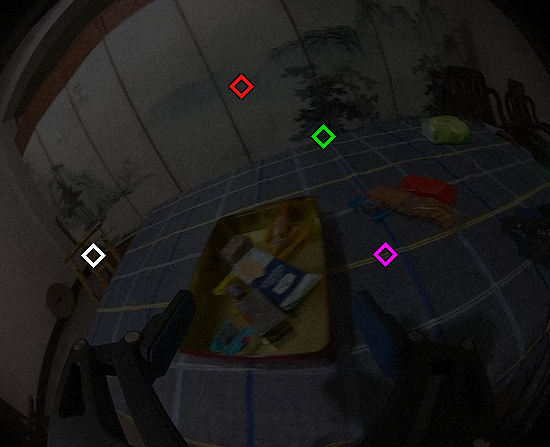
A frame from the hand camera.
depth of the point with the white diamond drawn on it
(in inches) 39.1
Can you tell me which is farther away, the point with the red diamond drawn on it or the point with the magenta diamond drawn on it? point with the red diamond drawn on it
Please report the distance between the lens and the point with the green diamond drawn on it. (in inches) 42.4
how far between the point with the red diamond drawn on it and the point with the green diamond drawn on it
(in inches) 20.8
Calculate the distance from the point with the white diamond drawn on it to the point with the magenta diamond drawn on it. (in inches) 59.4
